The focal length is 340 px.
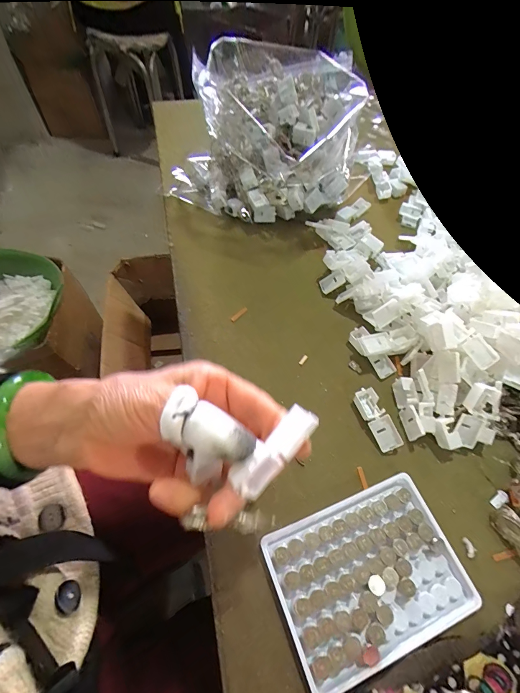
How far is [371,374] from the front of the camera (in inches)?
12.88

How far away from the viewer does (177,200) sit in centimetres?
45.5

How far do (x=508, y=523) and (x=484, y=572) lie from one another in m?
0.041

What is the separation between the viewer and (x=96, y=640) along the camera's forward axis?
243mm

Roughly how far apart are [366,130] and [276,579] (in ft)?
2.111

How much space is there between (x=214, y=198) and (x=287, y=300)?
0.166 metres

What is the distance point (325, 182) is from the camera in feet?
1.355

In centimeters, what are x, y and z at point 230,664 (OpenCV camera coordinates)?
(-1.9, 20.3, 21.4)

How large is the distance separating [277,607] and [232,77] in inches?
21.33

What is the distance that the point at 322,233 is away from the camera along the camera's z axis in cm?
42.4

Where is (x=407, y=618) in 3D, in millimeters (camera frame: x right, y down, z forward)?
(100, 184, 227)

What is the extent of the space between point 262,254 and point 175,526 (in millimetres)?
315

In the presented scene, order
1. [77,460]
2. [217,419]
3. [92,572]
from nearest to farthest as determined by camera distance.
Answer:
[217,419], [77,460], [92,572]

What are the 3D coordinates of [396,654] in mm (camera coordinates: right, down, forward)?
(87, 198, 215)

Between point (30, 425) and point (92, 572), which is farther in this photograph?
point (92, 572)

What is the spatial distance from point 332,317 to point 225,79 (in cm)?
31.4

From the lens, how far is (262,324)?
35.4 centimetres

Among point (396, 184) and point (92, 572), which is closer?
point (92, 572)

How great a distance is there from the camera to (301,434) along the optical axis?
0.182m

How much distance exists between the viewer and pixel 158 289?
0.998 metres

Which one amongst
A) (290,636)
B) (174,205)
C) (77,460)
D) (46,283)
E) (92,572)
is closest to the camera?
(77,460)

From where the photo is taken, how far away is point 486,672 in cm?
21.0

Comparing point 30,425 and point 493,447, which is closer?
point 30,425
